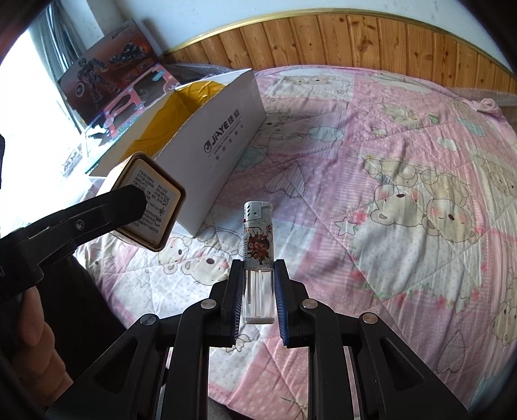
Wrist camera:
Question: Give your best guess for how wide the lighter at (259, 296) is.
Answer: 18 millimeters.

